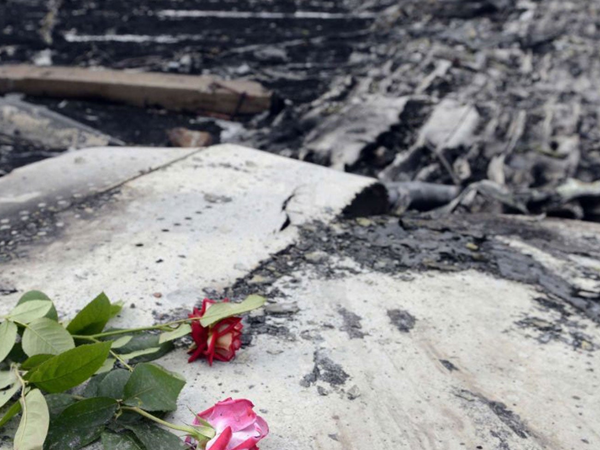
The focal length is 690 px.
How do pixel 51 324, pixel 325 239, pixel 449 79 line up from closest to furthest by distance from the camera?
pixel 51 324 < pixel 325 239 < pixel 449 79

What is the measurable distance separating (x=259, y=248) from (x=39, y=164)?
1.05 m

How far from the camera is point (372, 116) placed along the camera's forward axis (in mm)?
4076

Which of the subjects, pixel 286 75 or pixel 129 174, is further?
pixel 286 75

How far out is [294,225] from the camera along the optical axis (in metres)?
2.24

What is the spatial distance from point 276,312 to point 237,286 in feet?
0.54

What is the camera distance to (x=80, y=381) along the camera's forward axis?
4.02 feet

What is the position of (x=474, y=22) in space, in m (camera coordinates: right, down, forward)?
(1.64, -1.91, 6.65)

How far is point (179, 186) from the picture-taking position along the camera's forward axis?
7.99 ft

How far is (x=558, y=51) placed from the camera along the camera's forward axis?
575 centimetres

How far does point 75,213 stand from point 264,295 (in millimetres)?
762

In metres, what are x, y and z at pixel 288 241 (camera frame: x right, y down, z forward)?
(-0.04, 0.05, 2.14)

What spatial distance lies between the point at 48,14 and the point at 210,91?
11.7ft

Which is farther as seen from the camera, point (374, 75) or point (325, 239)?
point (374, 75)

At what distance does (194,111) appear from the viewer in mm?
4616

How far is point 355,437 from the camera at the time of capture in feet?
4.39

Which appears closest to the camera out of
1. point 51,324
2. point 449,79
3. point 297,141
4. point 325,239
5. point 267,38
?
point 51,324

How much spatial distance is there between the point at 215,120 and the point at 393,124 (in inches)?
47.5

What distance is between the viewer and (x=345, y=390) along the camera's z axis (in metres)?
1.47

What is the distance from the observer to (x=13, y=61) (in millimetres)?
5531

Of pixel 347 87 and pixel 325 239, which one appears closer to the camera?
pixel 325 239

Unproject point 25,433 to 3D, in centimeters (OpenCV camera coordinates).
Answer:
(-45, 34, 111)

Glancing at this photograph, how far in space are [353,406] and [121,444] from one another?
0.48 metres
